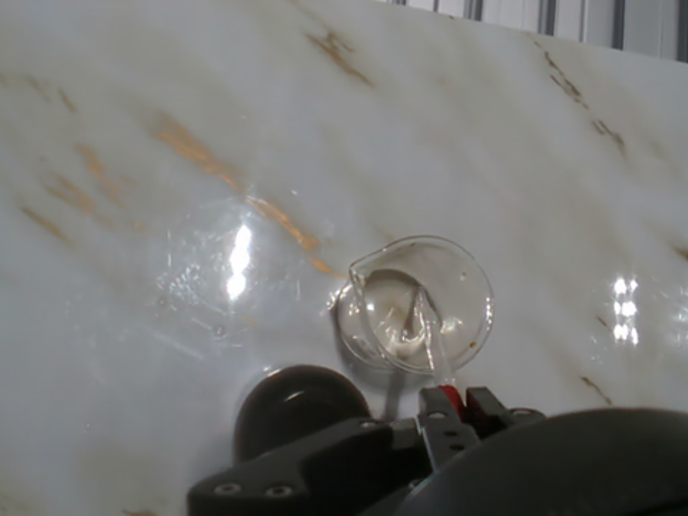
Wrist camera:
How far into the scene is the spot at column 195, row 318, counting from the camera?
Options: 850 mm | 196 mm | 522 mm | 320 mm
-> 320 mm
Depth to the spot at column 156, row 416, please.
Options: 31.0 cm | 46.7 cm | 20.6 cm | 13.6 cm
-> 31.0 cm
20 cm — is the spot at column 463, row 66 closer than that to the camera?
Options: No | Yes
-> No
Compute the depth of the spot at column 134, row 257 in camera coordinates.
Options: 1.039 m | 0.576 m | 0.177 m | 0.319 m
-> 0.319 m
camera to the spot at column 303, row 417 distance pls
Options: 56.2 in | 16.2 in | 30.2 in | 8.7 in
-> 8.7 in
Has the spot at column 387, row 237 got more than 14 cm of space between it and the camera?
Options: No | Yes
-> Yes
